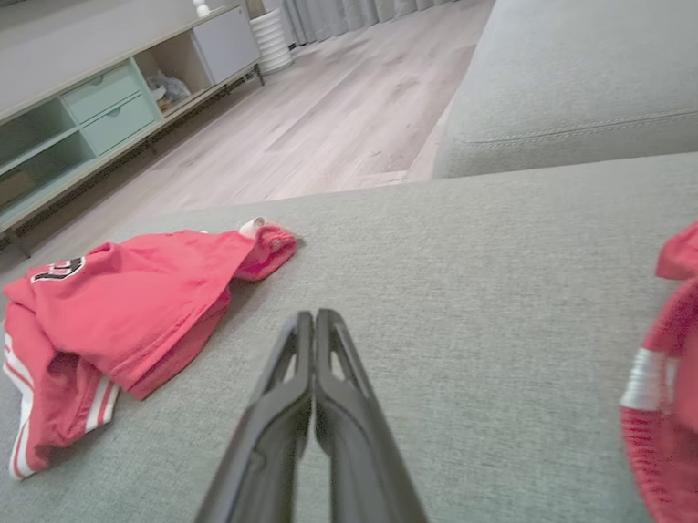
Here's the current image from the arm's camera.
Q: Compared with pixel (283,109), is pixel (573,183) farther from the camera? (yes/no)
A: no
Q: What's the camera's distance to pixel (215,399)? No need to be exact.
A: 247 mm
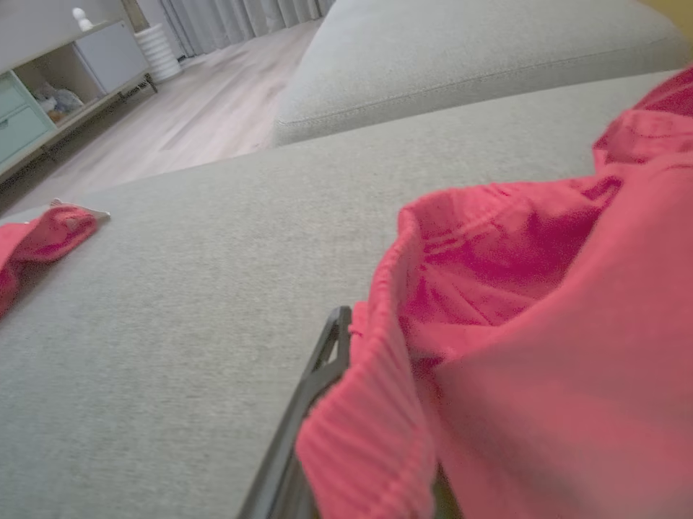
Q: Compared with pixel (45,52), is pixel (188,89) farther from the camera? (yes/no)
A: yes
Q: What's the camera's distance to pixel (158,236)? No need to be exact.
A: 252 mm
